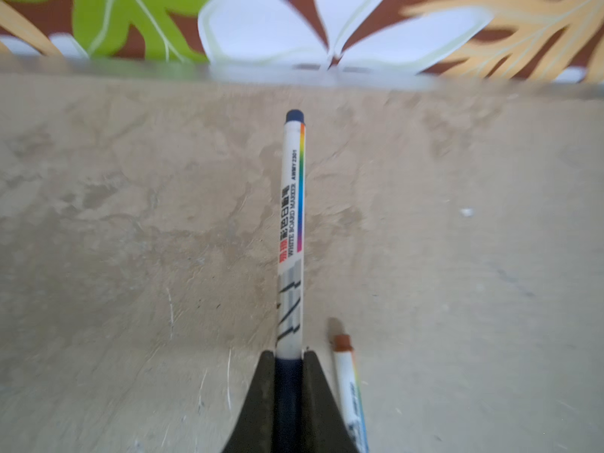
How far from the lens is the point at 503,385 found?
5.98 inches

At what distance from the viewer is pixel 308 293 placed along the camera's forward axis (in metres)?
0.156

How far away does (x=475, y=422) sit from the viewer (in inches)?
5.71

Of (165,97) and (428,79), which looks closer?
(165,97)

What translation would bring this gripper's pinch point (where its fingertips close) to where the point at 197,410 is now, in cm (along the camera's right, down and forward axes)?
(-5.0, 4.2, 3.9)

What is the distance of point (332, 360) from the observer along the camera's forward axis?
0.147 metres

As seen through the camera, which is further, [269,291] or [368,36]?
[368,36]

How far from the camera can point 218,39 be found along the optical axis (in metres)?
0.210

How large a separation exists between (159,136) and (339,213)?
0.459 feet

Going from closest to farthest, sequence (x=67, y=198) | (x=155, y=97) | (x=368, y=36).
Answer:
1. (x=67, y=198)
2. (x=155, y=97)
3. (x=368, y=36)

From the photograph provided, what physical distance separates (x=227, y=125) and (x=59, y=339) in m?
0.162

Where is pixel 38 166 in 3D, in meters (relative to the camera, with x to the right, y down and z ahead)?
(-0.183, -0.039, 0.165)

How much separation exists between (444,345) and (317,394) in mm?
117

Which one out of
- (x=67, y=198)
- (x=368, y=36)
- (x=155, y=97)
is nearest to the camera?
(x=67, y=198)

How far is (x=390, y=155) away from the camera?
190 millimetres

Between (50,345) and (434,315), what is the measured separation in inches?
8.79

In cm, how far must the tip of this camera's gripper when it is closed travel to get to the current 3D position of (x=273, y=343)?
5.4

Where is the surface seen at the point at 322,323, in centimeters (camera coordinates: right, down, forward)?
(1.2, 5.4, 15.2)

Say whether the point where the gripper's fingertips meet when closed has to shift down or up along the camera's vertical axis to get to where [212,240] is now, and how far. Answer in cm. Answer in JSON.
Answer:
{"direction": "up", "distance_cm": 4.2}

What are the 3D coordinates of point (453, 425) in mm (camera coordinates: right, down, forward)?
(82, 101, 144)

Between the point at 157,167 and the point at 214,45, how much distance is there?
11.9 cm

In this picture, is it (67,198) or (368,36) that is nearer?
(67,198)

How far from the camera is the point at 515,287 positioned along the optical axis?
0.169m

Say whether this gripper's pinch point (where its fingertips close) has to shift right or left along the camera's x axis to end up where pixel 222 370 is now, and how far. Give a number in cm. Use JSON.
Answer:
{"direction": "left", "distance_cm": 3.8}

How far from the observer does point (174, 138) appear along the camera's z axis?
7.07 inches

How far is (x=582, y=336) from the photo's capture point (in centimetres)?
16.4

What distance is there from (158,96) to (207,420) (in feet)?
0.680
